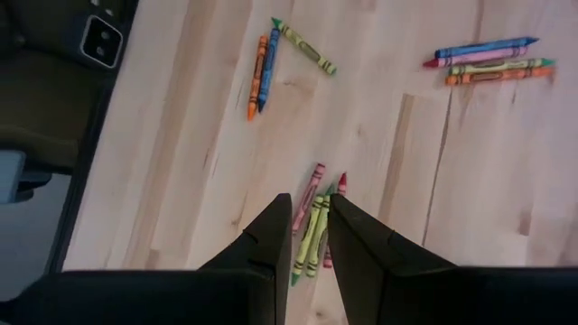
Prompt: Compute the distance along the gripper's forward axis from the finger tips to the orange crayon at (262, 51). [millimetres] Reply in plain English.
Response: The forward distance from the fingertips along the gripper's axis to the orange crayon at (262, 51) is 235 mm.

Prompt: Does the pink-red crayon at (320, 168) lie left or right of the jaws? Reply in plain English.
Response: Horizontally, the pink-red crayon at (320, 168) is offset from the gripper to the right.

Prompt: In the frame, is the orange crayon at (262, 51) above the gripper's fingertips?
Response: Yes.

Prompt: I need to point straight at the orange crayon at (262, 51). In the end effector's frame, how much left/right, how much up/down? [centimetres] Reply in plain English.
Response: To center the orange crayon at (262, 51) on the tool axis, the gripper moves 3.7 cm to the left and 5.5 cm up.

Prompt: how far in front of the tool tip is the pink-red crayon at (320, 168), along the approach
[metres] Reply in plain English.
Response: The along-axis distance from the fingertips to the pink-red crayon at (320, 168) works out to 0.170 m.

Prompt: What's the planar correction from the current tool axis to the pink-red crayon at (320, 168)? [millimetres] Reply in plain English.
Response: To line the gripper up with the pink-red crayon at (320, 168) in its own frame, it should move 21 mm to the right and 52 mm down.

